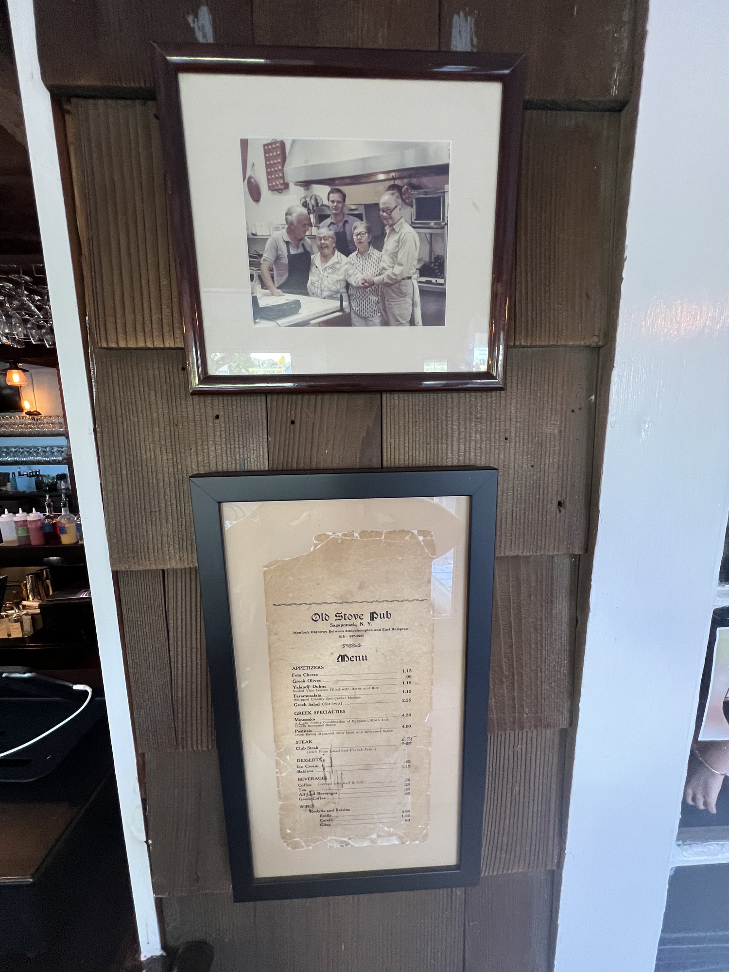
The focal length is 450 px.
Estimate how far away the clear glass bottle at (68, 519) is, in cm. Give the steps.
Edge pixels: (63, 494), (72, 544)
Actual size ≈ 24.3 cm
Size in the image = √((72 - 63)² + (544 - 494)²) = 51 px
Distance = focal length × actual size / size in the image = 450 × 24.3 / 51 = 214.4 cm
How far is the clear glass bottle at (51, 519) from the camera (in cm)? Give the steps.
Edge pixels: (46, 493), (55, 544)
Actual size ≈ 25.8 cm
Size in the image = √((55 - 46)² + (544 - 493)²) = 52 px
Distance = focal length × actual size / size in the image = 450 × 25.8 / 52 = 223.3 cm
